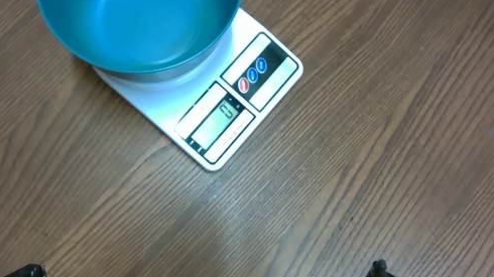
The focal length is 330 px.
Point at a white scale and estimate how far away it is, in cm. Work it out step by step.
Pixel: (209, 106)
Edge pixels: (154, 123), (249, 15)
Size in the image = √((249 − 154)² + (123 − 15)²) = 144 px
Real size ≈ 15.2 cm
Depth = focal length × real size / size in the image = 330 × 15.2 / 144 = 34.8 cm
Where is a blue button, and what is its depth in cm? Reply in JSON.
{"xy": [253, 76], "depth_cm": 33.8}
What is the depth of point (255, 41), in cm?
34.1
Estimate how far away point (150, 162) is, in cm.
34.3
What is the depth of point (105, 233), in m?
0.33
